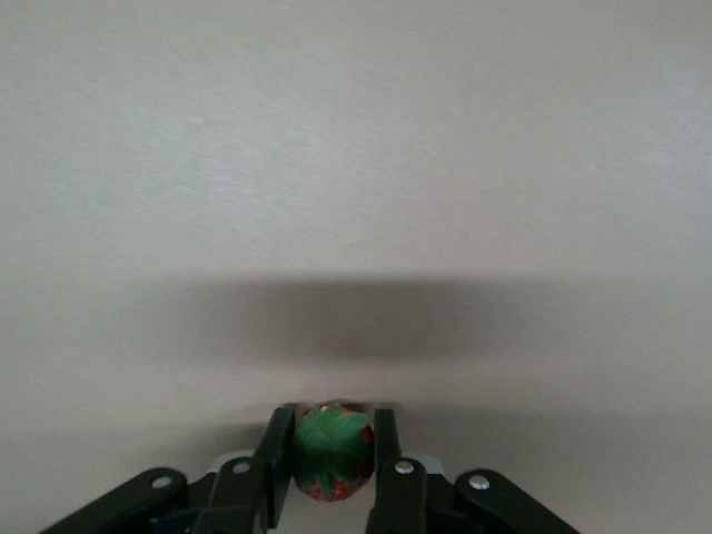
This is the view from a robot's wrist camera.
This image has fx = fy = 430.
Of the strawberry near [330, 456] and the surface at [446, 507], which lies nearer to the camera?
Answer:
The surface at [446, 507]
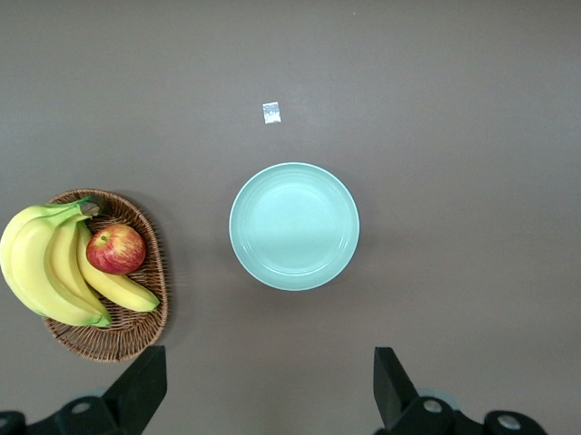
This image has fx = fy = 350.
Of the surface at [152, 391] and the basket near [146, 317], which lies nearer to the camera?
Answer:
The surface at [152, 391]
